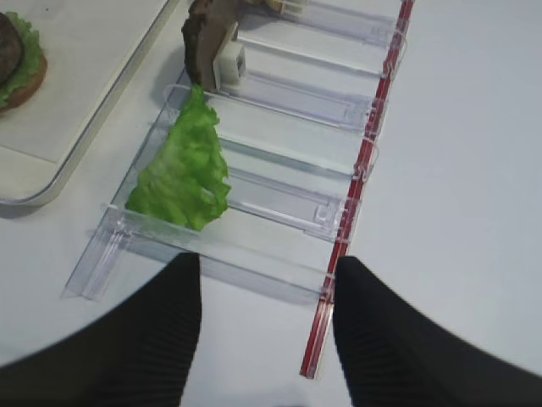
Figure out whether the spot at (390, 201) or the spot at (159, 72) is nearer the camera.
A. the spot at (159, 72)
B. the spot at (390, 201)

B. the spot at (390, 201)

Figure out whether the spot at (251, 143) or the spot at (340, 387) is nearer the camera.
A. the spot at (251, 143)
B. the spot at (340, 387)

B. the spot at (340, 387)

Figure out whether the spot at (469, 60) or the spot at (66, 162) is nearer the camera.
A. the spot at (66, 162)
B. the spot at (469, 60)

A. the spot at (66, 162)

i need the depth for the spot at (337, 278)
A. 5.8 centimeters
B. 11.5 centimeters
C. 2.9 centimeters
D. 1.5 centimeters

B. 11.5 centimeters

